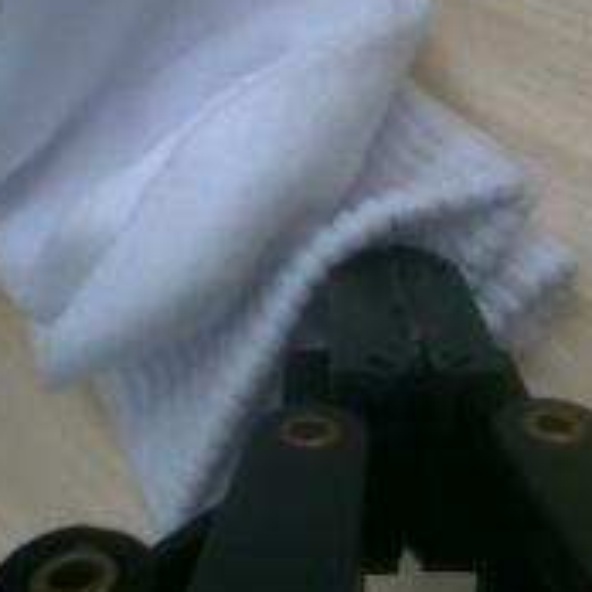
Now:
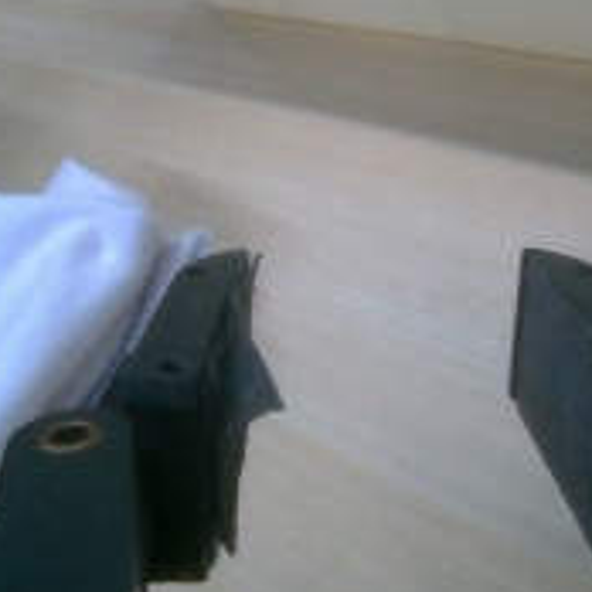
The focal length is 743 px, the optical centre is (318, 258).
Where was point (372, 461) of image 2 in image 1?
out of view
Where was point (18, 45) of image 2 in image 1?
out of view
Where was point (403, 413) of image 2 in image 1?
out of view
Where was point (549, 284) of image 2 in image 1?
on the gripper
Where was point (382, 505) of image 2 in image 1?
out of view
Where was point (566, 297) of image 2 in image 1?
on the gripper
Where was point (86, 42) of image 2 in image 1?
out of view
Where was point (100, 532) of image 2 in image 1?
on the gripper
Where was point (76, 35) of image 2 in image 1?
out of view
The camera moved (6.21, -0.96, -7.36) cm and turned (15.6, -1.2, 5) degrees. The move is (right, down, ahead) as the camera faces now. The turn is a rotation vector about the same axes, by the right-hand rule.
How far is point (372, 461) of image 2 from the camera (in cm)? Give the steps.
Match in image 1: out of view, so can't triangulate
Estimated depth ≈ 16.2 cm
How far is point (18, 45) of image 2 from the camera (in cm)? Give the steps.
Match in image 1: out of view, so can't triangulate
Estimated depth ≈ 29.6 cm
